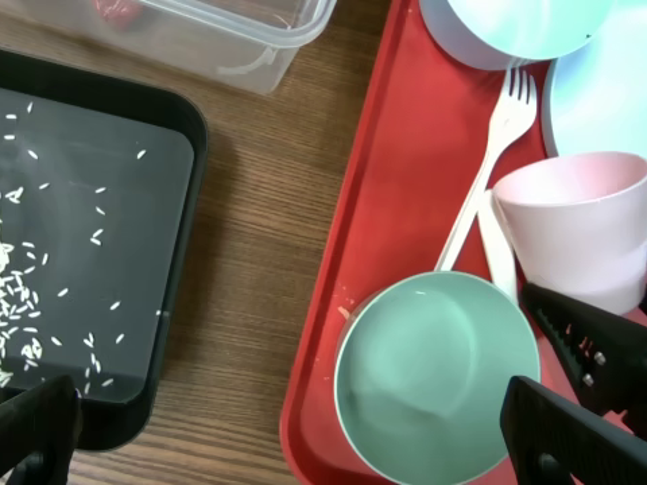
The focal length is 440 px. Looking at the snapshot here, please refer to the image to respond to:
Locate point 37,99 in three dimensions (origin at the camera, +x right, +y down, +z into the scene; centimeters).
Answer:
(-16.3, -8.2, 23.8)

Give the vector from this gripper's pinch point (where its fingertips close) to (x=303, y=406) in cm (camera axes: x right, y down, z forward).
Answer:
(-0.5, 6.9, 17.8)

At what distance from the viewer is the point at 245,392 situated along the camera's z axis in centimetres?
26.7

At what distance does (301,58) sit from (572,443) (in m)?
0.257

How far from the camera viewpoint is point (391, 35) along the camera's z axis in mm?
286

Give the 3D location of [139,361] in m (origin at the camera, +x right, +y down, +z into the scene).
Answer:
(-0.108, 0.070, 0.249)

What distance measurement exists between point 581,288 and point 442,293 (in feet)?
0.244

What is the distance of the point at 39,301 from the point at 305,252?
15.7 centimetres

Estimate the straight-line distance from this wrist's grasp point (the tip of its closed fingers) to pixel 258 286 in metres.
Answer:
0.178

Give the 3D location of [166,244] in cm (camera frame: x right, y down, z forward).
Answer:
(-9.3, 0.1, 25.4)

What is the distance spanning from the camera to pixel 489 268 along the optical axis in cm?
29.7

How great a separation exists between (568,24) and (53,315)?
1.225 feet

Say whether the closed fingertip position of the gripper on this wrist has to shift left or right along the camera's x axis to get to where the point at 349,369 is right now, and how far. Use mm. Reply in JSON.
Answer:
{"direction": "right", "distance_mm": 23}

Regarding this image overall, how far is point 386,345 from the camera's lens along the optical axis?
280 millimetres

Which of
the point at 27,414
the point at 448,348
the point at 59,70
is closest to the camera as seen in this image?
the point at 27,414

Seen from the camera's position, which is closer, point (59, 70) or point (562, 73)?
point (59, 70)

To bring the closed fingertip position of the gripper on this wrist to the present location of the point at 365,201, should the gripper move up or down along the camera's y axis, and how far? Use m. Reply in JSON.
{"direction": "up", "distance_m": 0.060}

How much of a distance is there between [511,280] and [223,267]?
188mm

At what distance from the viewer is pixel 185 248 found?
23.6cm

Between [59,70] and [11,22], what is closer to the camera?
[59,70]

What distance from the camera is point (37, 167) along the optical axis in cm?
23.7

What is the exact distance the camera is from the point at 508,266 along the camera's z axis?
11.65 inches

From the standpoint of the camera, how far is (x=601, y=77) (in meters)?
0.318

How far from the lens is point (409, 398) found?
0.931 feet

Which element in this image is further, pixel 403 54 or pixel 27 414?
pixel 403 54

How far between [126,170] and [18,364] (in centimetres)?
12.6

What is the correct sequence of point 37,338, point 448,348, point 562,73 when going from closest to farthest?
1. point 37,338
2. point 448,348
3. point 562,73
